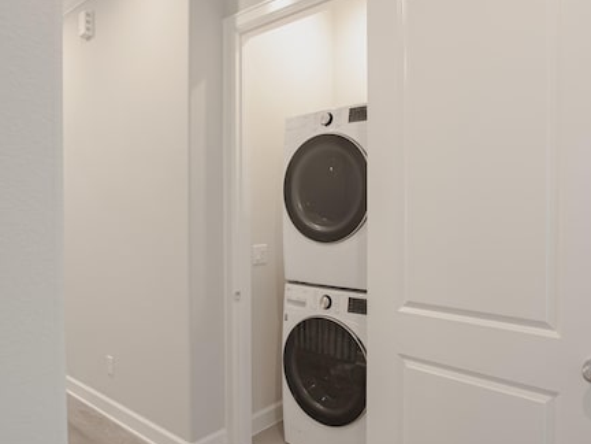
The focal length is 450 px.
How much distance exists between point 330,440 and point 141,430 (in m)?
1.08

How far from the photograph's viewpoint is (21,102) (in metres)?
0.42

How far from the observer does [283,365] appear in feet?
8.24

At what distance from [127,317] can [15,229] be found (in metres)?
2.45

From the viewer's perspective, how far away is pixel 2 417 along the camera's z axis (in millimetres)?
416

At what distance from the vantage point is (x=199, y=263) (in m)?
2.32

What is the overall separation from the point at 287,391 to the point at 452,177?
1.60 meters

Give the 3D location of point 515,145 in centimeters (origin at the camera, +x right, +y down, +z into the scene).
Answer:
(66, -23, 134)

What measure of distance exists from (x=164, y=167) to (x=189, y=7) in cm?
80

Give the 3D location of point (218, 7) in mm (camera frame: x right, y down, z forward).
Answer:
(-403, -1119, 2358)

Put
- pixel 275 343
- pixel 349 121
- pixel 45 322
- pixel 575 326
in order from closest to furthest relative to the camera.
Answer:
pixel 45 322 → pixel 575 326 → pixel 349 121 → pixel 275 343

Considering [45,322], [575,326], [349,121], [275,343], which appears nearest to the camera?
[45,322]

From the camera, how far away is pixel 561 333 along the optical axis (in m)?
1.27

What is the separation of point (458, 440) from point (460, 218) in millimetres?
742

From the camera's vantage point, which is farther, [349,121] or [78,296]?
[78,296]

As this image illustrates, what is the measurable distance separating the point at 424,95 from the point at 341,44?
1.72 metres

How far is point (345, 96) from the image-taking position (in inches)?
120

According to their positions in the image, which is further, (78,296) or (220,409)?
(78,296)

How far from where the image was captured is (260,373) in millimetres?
2717

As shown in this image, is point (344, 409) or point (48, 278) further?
point (344, 409)

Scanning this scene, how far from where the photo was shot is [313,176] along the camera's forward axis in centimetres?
237

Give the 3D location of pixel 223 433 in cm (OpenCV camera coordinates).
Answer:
(-39, 114, 244)

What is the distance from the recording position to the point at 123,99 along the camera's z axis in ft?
8.72
